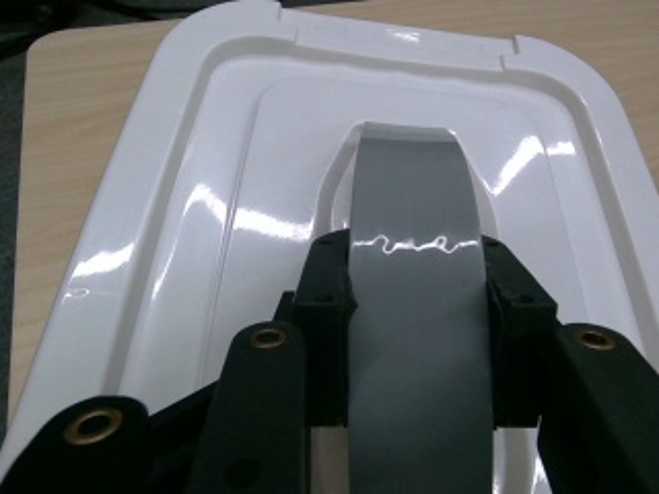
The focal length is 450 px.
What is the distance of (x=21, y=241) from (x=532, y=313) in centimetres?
24.8

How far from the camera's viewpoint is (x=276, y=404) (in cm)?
5.8

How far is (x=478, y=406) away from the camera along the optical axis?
0.076 meters

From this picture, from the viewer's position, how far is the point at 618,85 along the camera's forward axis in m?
0.331

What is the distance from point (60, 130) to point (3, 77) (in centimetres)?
121.9

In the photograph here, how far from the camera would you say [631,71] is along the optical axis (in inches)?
13.50

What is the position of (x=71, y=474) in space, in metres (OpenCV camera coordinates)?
(-0.029, 0.025, 0.052)

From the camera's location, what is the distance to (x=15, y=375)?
19.8 centimetres

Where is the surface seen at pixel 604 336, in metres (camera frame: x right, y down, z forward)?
(0.044, 0.015, 0.068)

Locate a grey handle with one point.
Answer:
[417, 299]

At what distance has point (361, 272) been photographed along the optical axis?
8.7 centimetres

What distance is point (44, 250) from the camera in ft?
0.764

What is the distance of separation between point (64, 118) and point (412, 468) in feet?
0.980

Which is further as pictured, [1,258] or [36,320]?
[1,258]

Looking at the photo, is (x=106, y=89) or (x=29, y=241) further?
(x=106, y=89)

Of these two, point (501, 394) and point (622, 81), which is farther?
point (622, 81)

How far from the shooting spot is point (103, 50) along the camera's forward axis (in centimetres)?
32.5

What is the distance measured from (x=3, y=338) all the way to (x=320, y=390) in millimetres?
955
